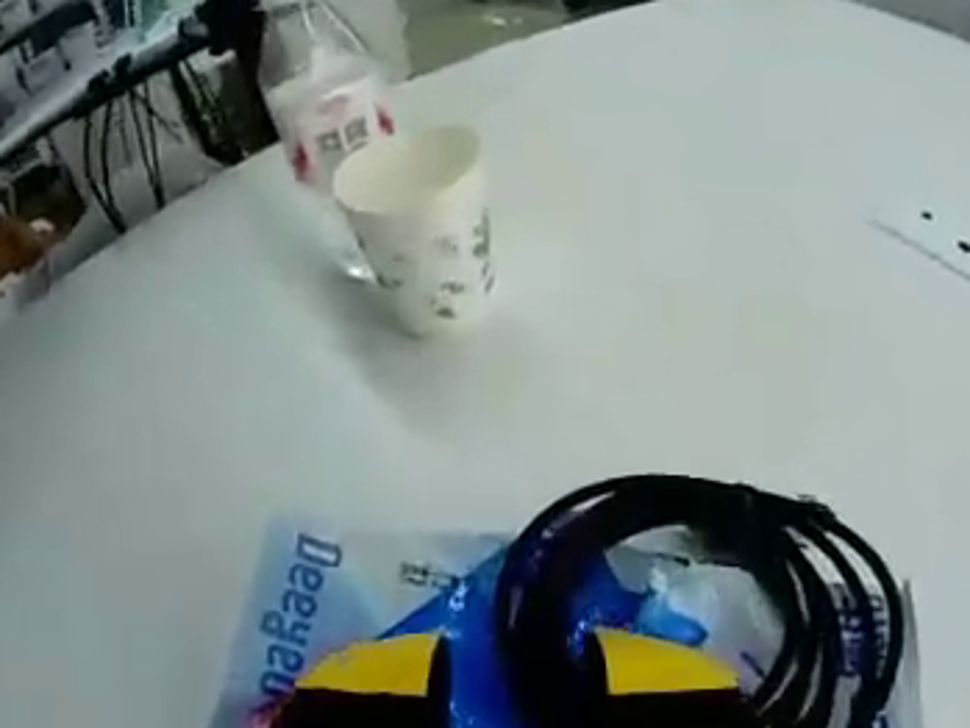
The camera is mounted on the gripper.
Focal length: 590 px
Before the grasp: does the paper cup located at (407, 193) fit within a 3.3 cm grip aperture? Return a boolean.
False
